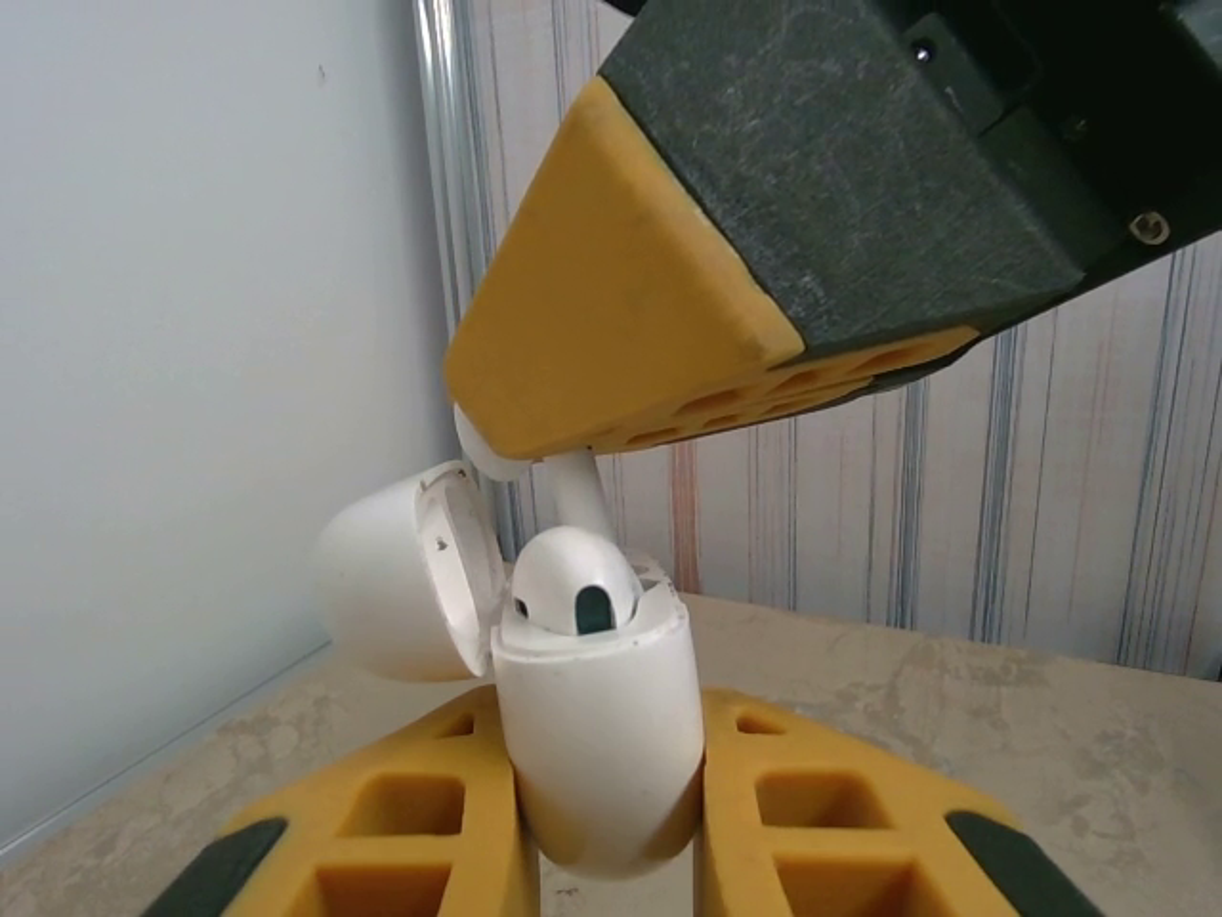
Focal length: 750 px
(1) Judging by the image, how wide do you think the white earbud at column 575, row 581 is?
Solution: 0.5 inches wide.
